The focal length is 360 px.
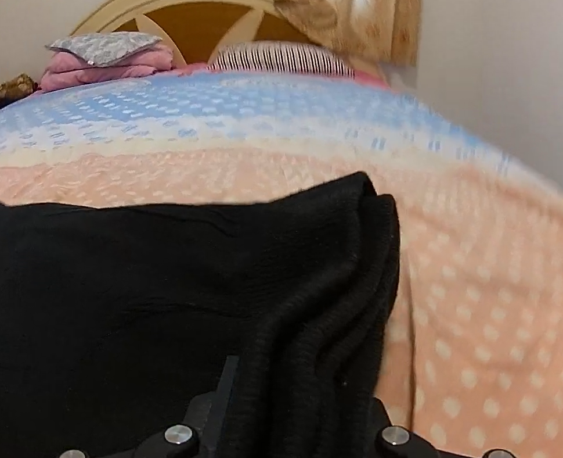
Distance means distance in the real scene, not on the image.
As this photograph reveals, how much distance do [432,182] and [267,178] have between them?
7.68 inches

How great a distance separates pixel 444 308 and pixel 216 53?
1784 mm

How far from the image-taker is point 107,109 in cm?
70.7

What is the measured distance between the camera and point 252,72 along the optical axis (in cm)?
131.8

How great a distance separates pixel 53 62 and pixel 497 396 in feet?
5.593

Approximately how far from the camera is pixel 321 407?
78 millimetres

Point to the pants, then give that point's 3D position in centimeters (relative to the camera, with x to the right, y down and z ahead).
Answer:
(140,303), at (-5.2, 2.6, 12.1)

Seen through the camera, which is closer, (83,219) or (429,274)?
(83,219)

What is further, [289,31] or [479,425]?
[289,31]

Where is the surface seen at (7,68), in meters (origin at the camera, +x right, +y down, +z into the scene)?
(-1.607, -1.021, 1.510)

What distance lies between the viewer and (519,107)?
1.330 meters

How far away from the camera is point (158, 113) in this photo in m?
0.635

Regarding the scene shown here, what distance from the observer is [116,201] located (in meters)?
0.261

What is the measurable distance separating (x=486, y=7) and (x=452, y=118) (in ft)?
2.392

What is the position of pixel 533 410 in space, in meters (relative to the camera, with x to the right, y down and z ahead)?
(0.123, 0.083, 0.125)

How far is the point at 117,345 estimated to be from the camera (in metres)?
0.113

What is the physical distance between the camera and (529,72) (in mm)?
1217

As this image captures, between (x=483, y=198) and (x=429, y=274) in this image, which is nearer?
(x=429, y=274)
